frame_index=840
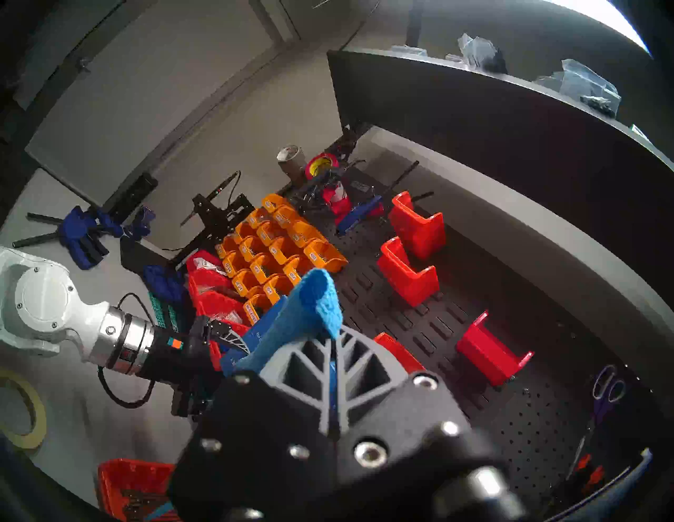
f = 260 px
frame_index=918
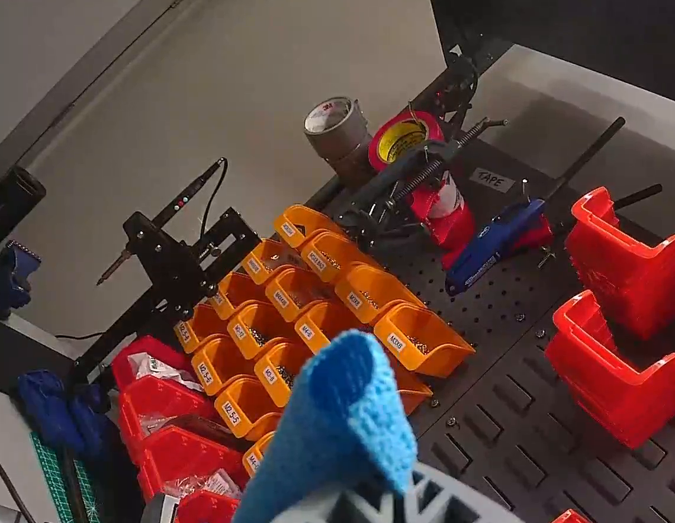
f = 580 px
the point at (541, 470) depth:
57.9 cm
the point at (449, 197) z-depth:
76.2 cm
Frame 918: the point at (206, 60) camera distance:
197.1 cm
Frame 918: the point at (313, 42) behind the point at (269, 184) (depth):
25.0 cm
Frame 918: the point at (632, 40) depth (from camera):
71.8 cm
